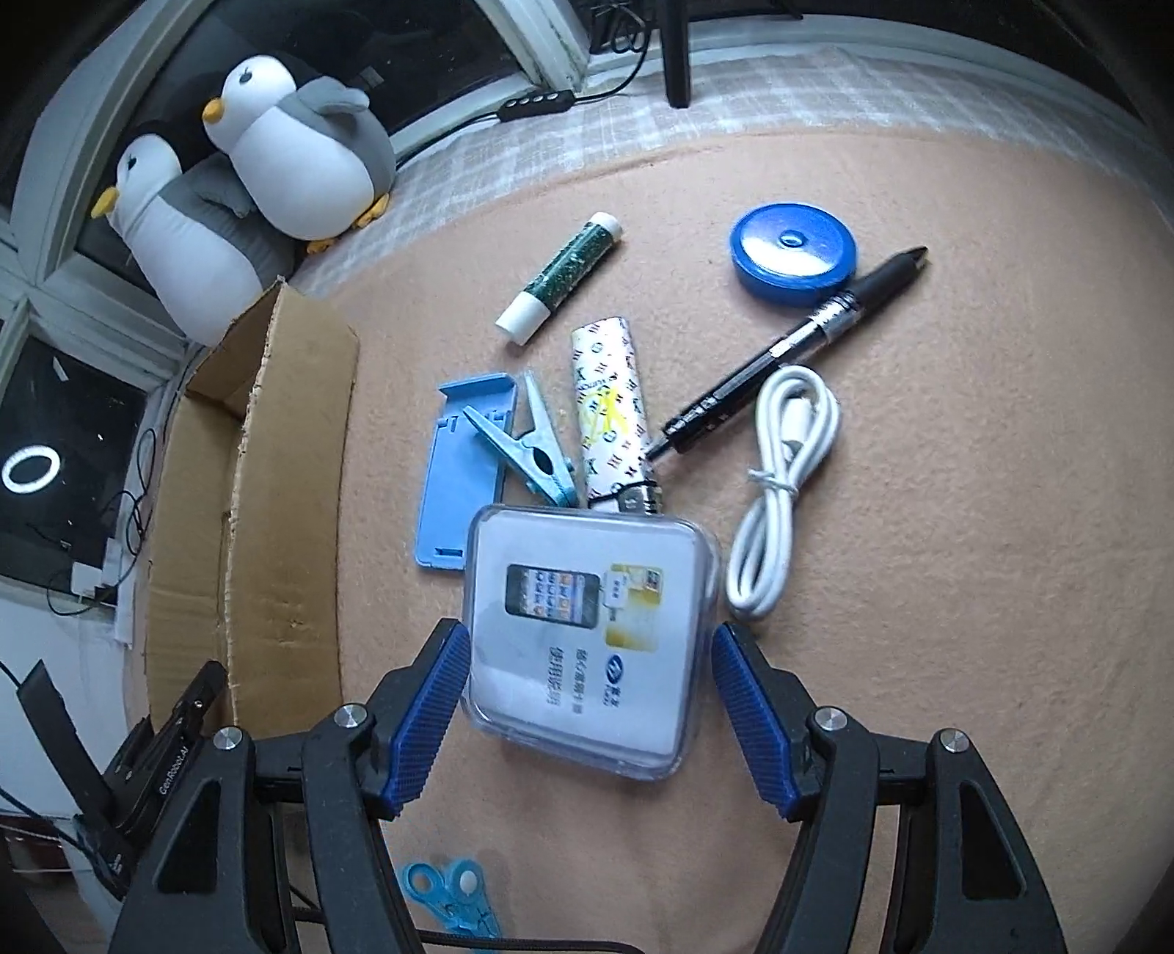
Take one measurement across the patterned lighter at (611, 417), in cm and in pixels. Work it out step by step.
Physical size ≈ 2.3 cm
Edges: (578, 422), (645, 413)
Size in pixels = √((645 - 578)² + (422 - 413)²) = 68 px
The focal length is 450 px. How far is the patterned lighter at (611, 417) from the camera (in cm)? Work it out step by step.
Depth = focal length · physical size / size in pixels = 450 · 2.3 / 68 = 15.2 cm
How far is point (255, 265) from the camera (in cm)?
29.8
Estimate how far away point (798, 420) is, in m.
0.122
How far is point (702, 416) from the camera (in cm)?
13.2
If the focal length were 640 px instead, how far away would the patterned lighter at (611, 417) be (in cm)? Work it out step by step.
Depth = focal length · physical size / size in pixels = 640 · 2.3 / 68 = 21.6 cm
